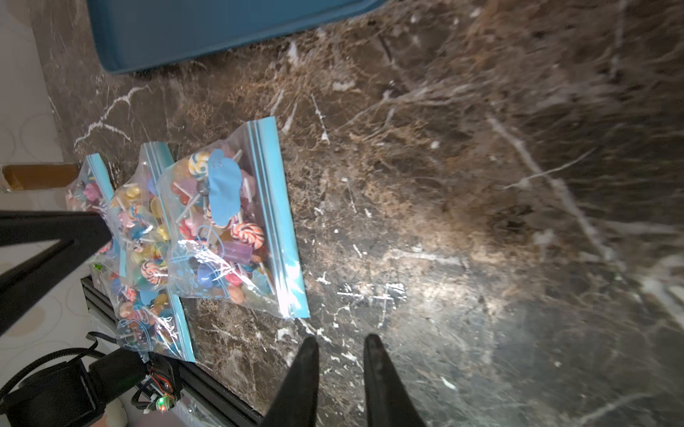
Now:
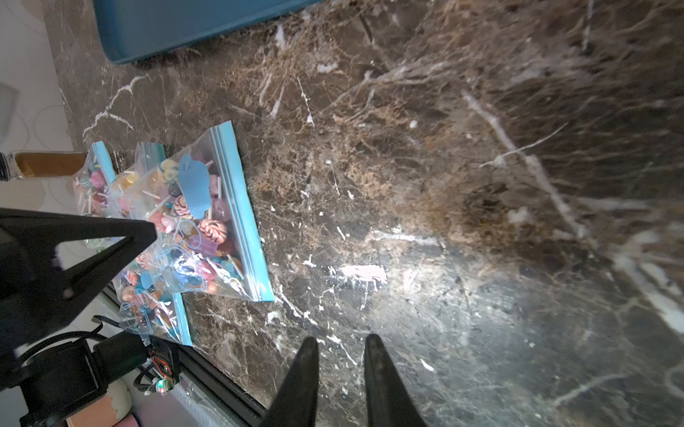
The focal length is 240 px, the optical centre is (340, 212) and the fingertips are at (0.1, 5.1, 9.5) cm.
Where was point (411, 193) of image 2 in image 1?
[432, 213]
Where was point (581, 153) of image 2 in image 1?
[608, 178]
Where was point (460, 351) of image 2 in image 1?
[482, 369]
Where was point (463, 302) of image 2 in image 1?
[486, 321]
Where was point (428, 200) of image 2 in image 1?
[450, 220]
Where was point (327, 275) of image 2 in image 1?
[342, 293]
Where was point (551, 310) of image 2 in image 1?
[577, 330]
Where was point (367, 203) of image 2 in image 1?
[386, 221]
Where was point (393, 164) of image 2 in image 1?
[413, 184]
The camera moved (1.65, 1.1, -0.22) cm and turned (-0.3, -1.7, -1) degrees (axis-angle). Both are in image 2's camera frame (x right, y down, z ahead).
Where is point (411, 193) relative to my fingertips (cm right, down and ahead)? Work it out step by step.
In image 1: (432, 213)
Lens distortion: small
Corrected for the turn = (432, 213) rotated by (0.3, 1.7, 1) degrees = (440, 213)
Parallax in x = 440 - 411 = 29 px
Pixels from centre = 440 - 340 = 100 px
Depth = (focal length * move right - pixels from centre * move ahead) / parallax = (240 * 1.65 - 100 * (-0.22)) / 29 = (396 - (-22)) / 29 = 418 / 29 = 14.4 cm
Right of the camera = (x - centre x) * depth / focal length = (411 - 340) * 14.4 / 240 = 4.3 cm
Down from the camera = (y - centre y) * depth / focal length = (193 - 212) * 14.4 / 240 = -1.1 cm
From the fingertips = (right, down, depth) - fingertips = (4.3, -1.1, 14.4) - (0.1, 5.1, 9.5) = (4.2, -6.2, 4.9) cm
Is that point where the fingertips would close? no
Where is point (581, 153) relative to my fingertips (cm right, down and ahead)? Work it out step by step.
In image 1: (608, 178)
Lens distortion: small
Corrected for the turn = (608, 178) rotated by (0.3, 1.7, 1) degrees = (625, 180)
Parallax in x = 625 - 581 = 44 px
Pixels from centre = 625 - 340 = 285 px
Depth = (focal length * move right - pixels from centre * move ahead) / parallax = (240 * 1.65 - 285 * (-0.22)) / 44 = (396 - (-62.7)) / 44 = 458.7 / 44 = 10.4 cm
Right of the camera ≈ 10.5 cm
Down from the camera ≈ -2.4 cm
From the fingertips = (right, down, depth) - fingertips = (10.5, -2.4, 10.4) - (0.1, 5.1, 9.5) = (10.4, -7.5, 0.9) cm
Is that point where the fingertips would close? no
